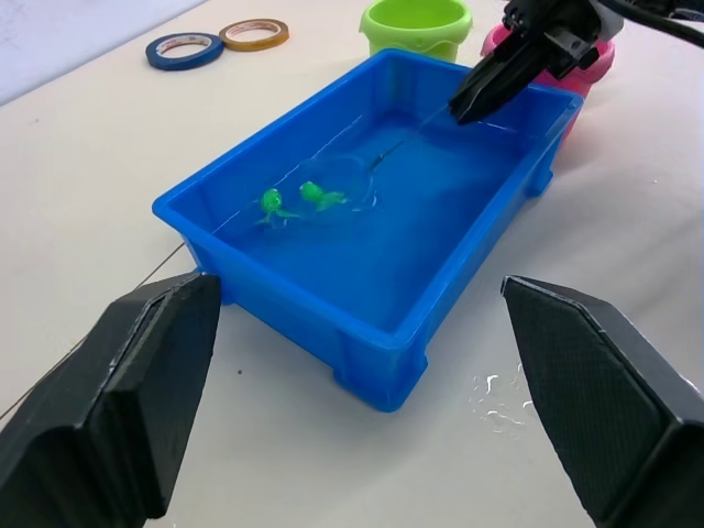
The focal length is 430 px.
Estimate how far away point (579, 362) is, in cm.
7.1
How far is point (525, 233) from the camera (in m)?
0.305
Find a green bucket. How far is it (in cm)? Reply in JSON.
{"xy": [441, 32], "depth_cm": 37.6}
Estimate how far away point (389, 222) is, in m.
0.306
